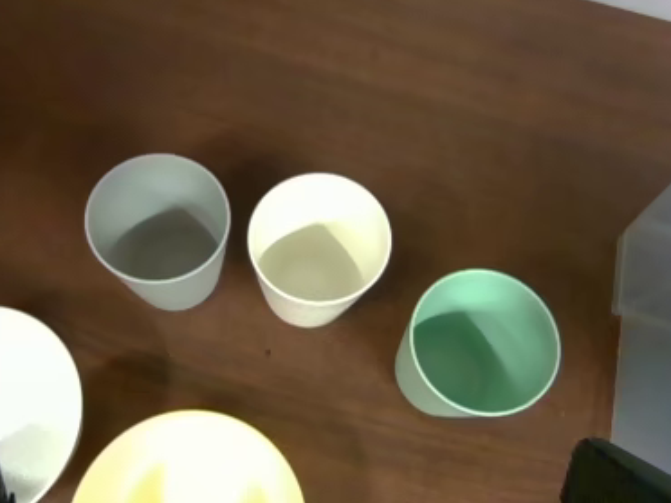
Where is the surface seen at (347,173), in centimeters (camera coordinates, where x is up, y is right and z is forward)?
(5.6, 0.7, 43.1)

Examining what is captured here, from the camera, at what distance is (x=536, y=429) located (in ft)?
1.22

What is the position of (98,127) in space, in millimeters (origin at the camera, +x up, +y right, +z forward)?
(92, -176, 423)

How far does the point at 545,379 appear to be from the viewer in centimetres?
30.0

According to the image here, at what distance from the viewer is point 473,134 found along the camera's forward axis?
458 millimetres

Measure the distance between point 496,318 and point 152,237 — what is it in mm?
220

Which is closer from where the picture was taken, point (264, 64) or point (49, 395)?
point (49, 395)

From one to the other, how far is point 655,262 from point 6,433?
0.40m

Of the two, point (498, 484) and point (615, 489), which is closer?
point (615, 489)

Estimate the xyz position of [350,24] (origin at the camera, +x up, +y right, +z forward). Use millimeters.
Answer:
(187, 11, 489)

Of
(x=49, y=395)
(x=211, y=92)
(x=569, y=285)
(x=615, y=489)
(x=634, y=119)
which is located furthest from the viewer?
(x=634, y=119)

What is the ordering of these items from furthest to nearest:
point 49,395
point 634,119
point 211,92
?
1. point 634,119
2. point 211,92
3. point 49,395

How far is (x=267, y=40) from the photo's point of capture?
1.550 feet

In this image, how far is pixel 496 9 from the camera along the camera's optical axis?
512 millimetres

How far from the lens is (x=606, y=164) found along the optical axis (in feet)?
1.51

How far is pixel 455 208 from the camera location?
1.413 ft

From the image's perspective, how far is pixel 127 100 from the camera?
1.428 ft

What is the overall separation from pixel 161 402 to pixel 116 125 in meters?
0.21

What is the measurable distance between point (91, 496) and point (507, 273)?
297 mm

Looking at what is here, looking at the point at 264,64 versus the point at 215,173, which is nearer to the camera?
the point at 215,173

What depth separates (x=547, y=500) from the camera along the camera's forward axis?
357 mm

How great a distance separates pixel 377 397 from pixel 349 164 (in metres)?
0.17

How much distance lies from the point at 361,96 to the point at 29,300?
0.28 meters
